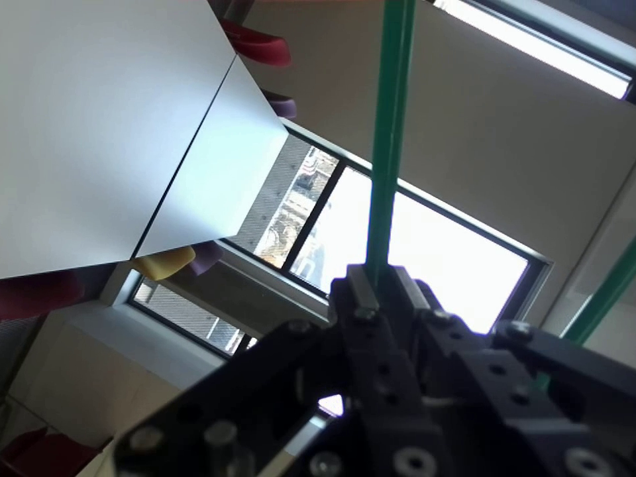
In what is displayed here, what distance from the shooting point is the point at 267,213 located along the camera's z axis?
353.7 cm

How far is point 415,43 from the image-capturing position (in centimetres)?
327.4

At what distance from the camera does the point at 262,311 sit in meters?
3.13

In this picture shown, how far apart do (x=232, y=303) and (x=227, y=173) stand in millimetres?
1341

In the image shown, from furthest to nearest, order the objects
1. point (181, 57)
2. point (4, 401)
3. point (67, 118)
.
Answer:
point (4, 401)
point (181, 57)
point (67, 118)

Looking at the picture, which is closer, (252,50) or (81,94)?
(81,94)

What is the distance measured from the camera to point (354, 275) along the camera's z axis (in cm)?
15.7

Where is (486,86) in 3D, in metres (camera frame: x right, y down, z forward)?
(1.167, -1.060, 3.246)

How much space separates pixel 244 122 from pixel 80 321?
6.040ft

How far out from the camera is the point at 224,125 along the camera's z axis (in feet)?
5.50

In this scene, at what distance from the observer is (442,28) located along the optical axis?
3.27 metres

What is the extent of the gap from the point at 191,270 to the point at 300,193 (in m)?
1.38

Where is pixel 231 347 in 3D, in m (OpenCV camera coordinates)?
(-0.690, 0.867, 3.562)

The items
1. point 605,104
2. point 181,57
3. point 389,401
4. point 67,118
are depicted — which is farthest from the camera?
point 605,104

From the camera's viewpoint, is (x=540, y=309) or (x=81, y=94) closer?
(x=81, y=94)

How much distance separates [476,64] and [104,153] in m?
2.94

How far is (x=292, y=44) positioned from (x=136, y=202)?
8.086 feet

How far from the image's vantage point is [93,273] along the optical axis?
305.8 cm

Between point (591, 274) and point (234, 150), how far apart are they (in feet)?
5.63

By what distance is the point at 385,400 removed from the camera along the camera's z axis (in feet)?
0.29

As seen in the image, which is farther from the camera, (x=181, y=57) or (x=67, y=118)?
(x=181, y=57)

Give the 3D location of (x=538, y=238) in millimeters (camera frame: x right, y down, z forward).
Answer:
(1511, -2, 3240)

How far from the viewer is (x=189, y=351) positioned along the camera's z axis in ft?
10.73
